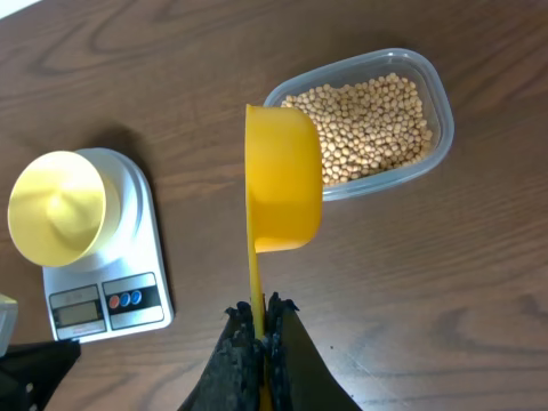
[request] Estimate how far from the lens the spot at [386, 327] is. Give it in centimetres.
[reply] 37.1 cm
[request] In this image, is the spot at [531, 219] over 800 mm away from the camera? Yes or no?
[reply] no
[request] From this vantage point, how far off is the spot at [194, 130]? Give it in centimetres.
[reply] 43.8 cm
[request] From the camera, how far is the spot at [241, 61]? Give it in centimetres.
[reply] 44.0 cm
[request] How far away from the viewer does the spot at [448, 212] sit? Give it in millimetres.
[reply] 375 mm
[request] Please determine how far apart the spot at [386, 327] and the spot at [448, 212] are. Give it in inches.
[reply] 5.0 in
